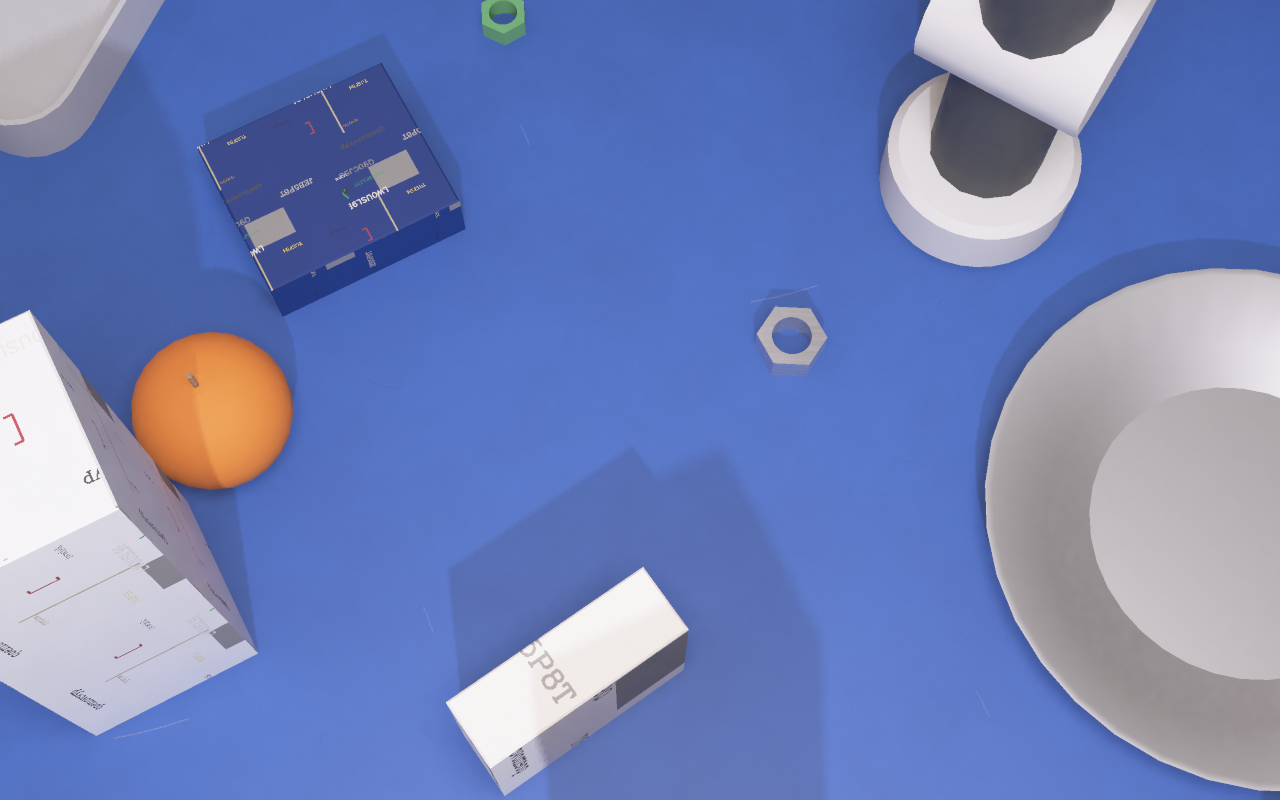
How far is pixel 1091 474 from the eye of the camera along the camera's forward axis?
2.342 feet

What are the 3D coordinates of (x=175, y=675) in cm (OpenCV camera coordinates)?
(-17.8, 10.5, 66.3)

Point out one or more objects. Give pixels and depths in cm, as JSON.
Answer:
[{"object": "box", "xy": [333, 188], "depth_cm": 73.2}]

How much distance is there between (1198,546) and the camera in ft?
2.309

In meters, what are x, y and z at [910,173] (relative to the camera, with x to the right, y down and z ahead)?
(0.114, -0.095, 0.728)

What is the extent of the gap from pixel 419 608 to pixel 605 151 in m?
0.220

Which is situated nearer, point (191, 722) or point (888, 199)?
point (191, 722)

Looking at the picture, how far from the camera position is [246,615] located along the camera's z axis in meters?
0.697

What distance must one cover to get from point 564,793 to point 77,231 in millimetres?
324

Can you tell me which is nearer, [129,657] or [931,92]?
[129,657]

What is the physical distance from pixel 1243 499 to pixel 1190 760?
0.117m

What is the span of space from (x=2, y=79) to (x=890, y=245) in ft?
1.325

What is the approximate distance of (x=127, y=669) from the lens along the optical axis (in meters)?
0.630

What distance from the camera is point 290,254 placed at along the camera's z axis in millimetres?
722

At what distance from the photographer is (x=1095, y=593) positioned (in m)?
0.694

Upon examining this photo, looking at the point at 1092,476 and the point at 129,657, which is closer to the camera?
the point at 129,657

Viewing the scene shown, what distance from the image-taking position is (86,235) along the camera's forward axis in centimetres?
75.6

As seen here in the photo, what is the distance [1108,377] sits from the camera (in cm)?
72.1
